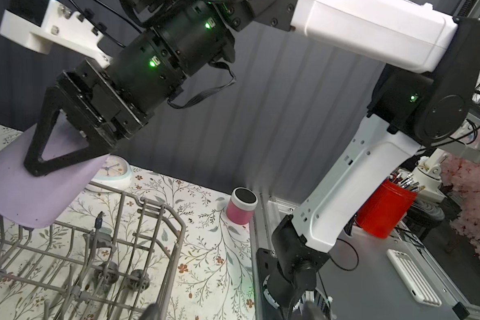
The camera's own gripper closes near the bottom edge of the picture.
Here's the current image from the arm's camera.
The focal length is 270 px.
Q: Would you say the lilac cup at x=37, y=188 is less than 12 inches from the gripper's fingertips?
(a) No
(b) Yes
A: b
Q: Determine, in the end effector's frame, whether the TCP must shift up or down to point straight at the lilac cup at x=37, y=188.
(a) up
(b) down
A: b
